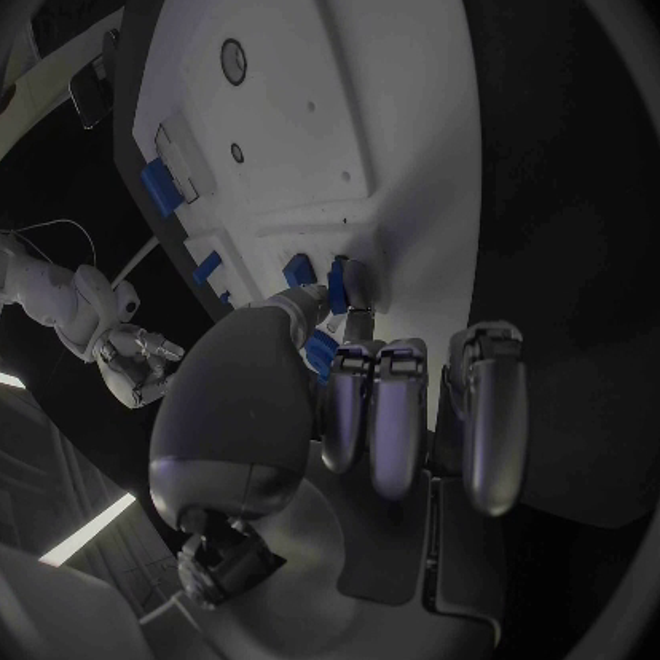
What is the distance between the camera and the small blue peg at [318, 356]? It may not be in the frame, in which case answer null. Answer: 243 millimetres.
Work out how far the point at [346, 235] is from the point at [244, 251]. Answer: 152 millimetres.
